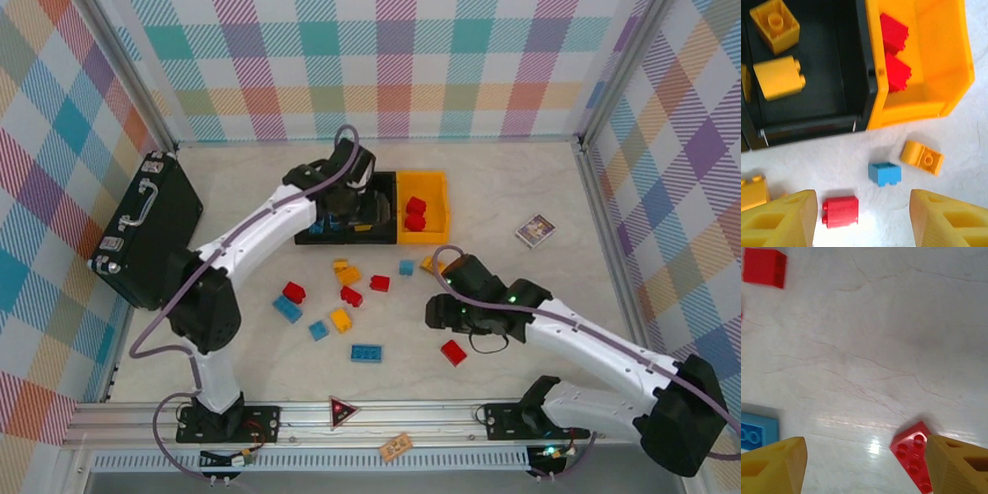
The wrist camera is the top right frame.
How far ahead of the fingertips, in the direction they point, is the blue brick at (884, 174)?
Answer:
around 4.9 in
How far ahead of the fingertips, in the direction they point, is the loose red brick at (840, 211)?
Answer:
around 4.0 in
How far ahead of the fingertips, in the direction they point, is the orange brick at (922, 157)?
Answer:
around 6.3 in
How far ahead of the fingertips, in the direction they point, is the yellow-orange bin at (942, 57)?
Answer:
around 8.1 in
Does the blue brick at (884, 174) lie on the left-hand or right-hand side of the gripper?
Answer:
right
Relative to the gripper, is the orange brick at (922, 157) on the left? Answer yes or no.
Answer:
no
